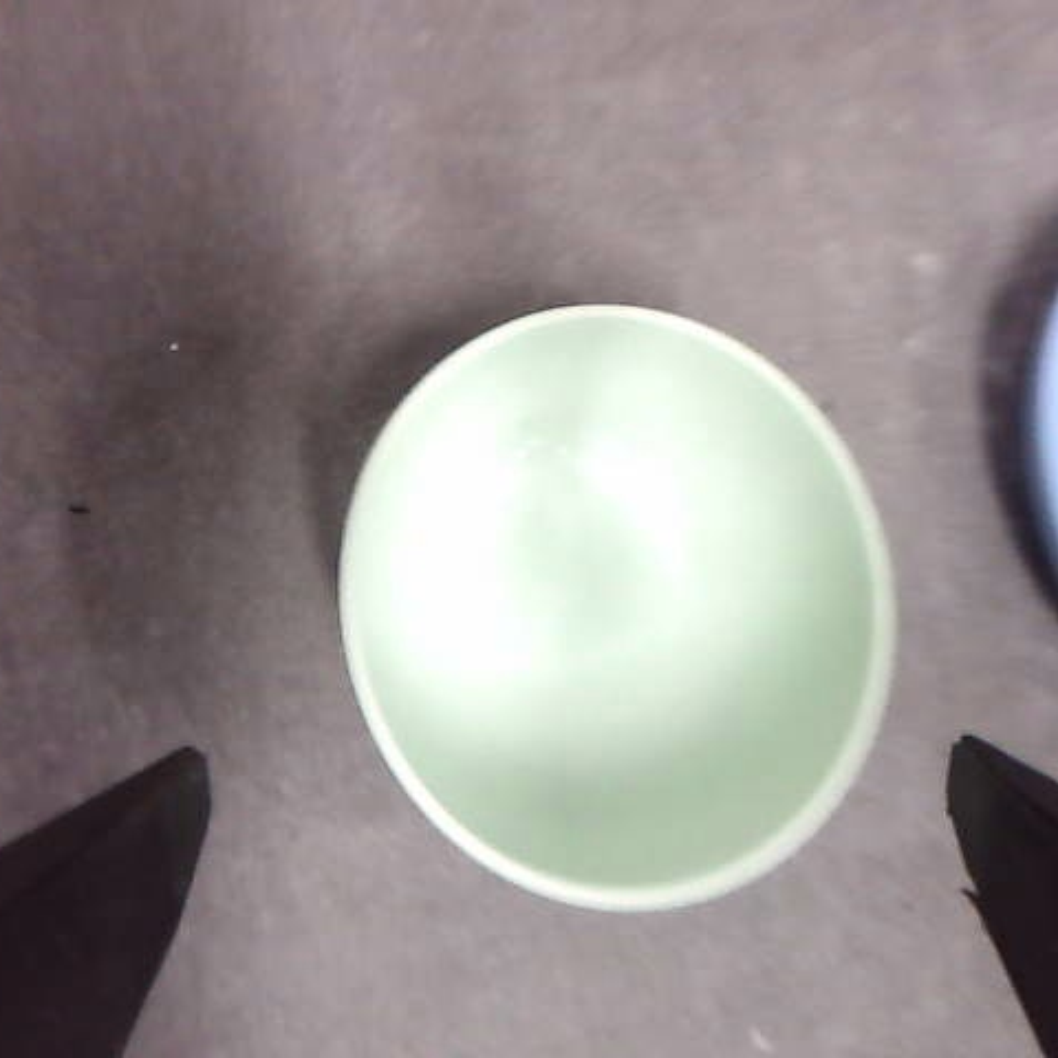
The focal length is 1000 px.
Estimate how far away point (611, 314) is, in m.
0.240
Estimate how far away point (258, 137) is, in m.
0.273
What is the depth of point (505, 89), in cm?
30.2
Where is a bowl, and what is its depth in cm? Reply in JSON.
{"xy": [618, 600], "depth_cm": 27.6}
